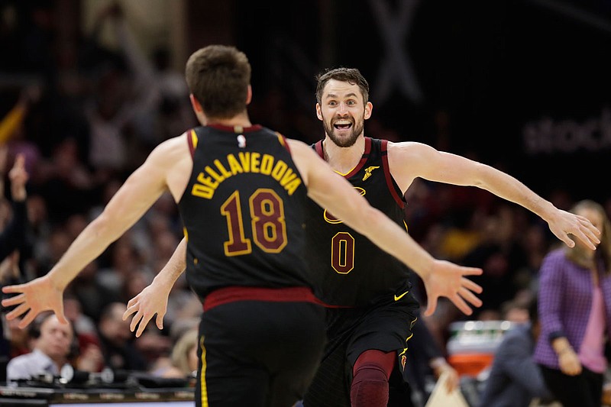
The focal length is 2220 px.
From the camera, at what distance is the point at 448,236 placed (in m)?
32.6

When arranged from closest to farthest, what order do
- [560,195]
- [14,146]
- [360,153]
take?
[360,153], [14,146], [560,195]

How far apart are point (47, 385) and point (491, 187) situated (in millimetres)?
4288

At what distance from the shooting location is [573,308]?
1794 cm

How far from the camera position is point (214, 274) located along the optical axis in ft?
30.1

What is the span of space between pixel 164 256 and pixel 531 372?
8413mm

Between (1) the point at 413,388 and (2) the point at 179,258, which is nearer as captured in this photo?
(2) the point at 179,258

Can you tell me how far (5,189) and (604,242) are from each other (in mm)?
5764

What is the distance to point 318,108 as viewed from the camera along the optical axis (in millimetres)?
13734

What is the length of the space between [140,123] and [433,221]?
4637 millimetres

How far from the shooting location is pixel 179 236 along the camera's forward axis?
29.9 metres

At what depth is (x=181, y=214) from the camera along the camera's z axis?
31.6 ft

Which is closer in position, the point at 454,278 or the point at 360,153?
the point at 454,278

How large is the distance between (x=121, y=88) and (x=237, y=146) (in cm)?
2253

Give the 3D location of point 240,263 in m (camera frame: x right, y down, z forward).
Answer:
(-0.27, 0.24, 9.12)

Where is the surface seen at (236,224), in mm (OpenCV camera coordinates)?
(-286, 85, 9164)

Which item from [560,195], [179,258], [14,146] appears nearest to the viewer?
[179,258]

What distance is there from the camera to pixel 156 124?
32375 mm

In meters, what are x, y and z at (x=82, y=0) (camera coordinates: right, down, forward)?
(-3.48, -3.18, 34.72)

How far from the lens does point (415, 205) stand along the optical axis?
111 ft

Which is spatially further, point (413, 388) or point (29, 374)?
point (413, 388)

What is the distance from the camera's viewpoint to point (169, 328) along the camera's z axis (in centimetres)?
2595

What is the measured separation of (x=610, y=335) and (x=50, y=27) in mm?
15402
